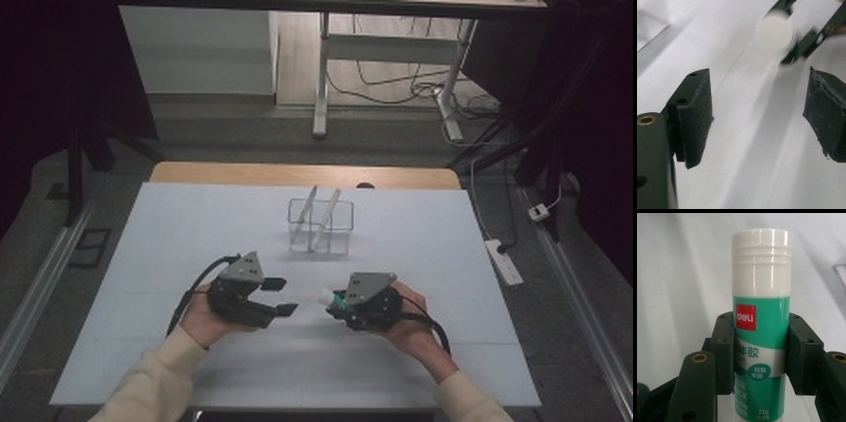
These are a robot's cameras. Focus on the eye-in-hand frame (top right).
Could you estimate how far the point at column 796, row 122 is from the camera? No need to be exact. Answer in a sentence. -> The depth of the point at column 796, row 122 is 0.21 meters.
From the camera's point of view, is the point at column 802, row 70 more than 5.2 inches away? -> Yes
